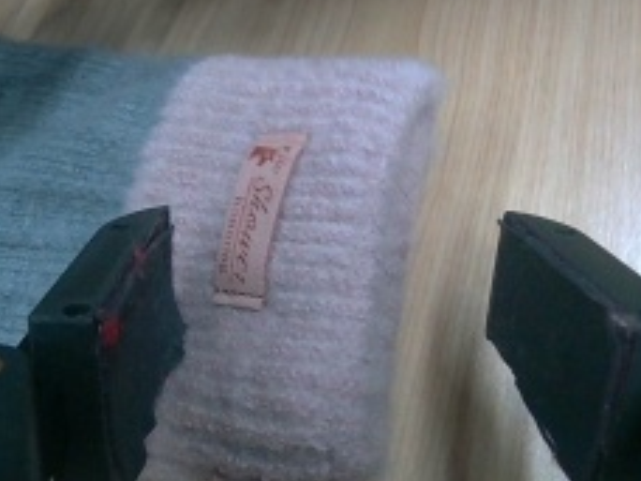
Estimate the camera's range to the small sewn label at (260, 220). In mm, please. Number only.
100
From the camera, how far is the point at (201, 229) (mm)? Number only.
106
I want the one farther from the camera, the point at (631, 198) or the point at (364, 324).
point at (631, 198)
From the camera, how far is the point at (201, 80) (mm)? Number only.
148
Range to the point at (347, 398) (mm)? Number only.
89
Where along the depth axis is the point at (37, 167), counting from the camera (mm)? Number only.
141
